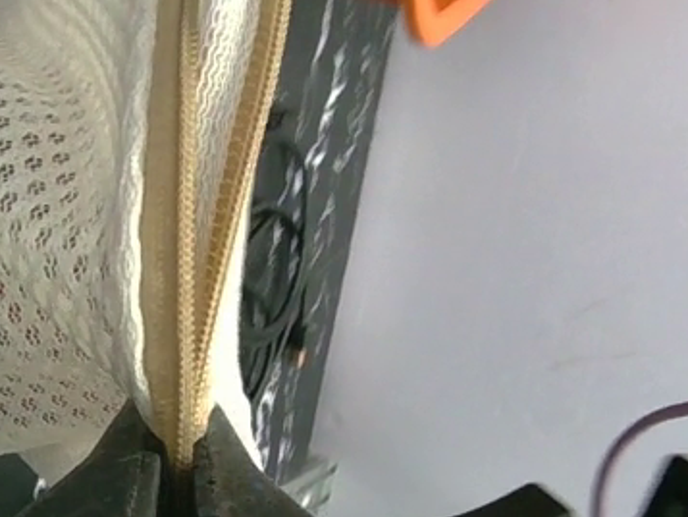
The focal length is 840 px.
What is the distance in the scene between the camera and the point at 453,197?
75.5cm

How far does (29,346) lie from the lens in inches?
5.36

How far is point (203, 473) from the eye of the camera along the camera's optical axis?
103 mm

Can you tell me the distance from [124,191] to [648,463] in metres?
0.68

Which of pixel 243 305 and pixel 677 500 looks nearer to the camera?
pixel 677 500

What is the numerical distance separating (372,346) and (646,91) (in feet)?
0.99

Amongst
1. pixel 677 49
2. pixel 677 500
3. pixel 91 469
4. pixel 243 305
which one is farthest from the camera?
pixel 677 49

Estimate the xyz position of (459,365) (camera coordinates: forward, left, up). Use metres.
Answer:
(0.752, -0.097, -0.094)

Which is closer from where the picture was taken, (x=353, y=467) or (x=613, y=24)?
(x=613, y=24)

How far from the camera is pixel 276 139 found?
0.53 meters

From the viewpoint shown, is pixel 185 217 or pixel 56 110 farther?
pixel 56 110

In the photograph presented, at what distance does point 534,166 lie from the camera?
0.74m

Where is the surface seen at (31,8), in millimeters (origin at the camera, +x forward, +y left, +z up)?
(137, 53, 43)

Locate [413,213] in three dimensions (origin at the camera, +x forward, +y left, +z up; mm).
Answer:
(766, -57, 39)

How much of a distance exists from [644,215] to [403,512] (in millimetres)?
323

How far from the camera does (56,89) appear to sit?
0.13 metres

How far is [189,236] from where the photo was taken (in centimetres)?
10.4

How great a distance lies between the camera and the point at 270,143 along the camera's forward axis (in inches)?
21.10

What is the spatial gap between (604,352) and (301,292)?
26.2cm

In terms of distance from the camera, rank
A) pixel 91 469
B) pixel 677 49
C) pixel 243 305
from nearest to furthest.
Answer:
1. pixel 91 469
2. pixel 243 305
3. pixel 677 49

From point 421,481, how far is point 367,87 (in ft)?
1.14

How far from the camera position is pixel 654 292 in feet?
2.33
